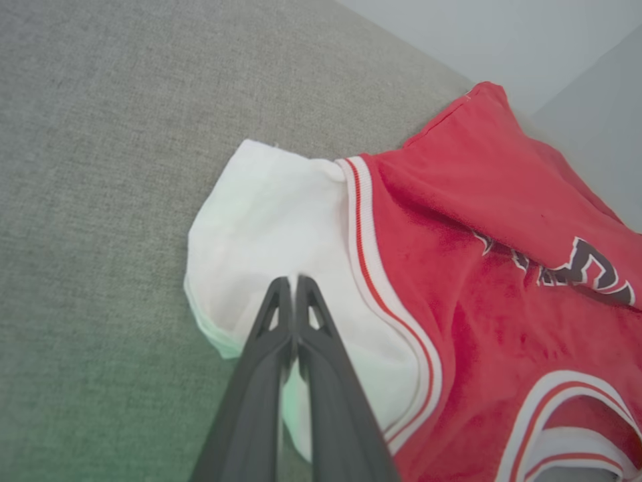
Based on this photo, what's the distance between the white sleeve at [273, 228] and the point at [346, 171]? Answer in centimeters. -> 4.6 cm
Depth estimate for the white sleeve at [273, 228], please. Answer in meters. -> 0.134 m
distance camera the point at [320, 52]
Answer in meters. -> 0.210 m
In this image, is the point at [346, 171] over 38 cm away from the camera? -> no
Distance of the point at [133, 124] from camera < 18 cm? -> yes
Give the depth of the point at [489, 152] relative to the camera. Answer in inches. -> 8.9 in
